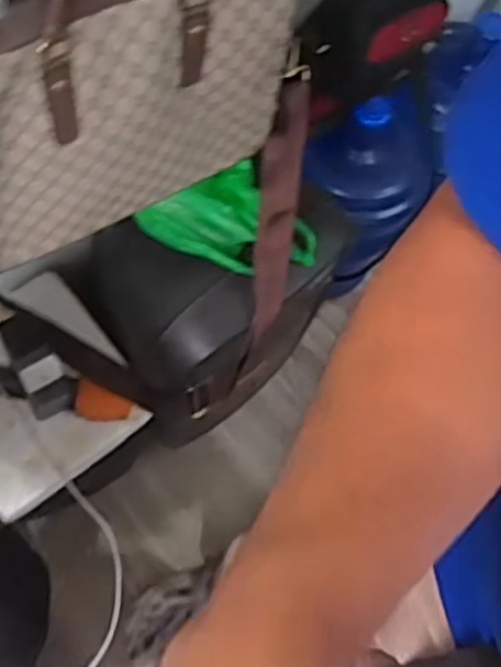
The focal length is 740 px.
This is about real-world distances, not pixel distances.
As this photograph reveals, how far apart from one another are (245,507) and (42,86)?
36.08 inches

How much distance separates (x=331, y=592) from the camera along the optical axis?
0.273 meters

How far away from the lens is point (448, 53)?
112.0cm

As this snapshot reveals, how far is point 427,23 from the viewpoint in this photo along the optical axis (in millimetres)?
927

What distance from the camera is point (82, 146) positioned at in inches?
23.23

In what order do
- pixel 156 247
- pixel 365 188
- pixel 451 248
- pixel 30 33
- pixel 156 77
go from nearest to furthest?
pixel 451 248, pixel 30 33, pixel 156 77, pixel 156 247, pixel 365 188

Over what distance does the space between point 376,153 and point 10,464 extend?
672 mm

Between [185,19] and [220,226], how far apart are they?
33.7 centimetres

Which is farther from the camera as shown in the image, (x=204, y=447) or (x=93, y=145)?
(x=204, y=447)

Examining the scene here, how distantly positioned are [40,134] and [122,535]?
829 mm

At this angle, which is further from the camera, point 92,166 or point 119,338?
point 119,338

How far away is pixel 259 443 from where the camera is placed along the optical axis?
133.8cm

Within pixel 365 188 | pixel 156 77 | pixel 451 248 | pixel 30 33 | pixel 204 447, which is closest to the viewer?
pixel 451 248

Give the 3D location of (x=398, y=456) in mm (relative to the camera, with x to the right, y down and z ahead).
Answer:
(52, 41, 293)

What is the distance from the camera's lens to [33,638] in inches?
27.29

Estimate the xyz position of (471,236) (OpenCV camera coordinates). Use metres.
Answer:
(0.090, -0.042, 0.318)

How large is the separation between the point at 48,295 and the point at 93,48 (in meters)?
0.549

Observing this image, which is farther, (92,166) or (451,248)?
(92,166)

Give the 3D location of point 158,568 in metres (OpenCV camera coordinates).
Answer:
(-0.148, 0.350, 1.231)

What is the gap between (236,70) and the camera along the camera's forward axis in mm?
632

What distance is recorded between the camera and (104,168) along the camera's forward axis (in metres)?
0.635

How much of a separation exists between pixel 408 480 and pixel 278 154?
1.838 ft

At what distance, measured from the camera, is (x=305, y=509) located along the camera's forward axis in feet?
0.908
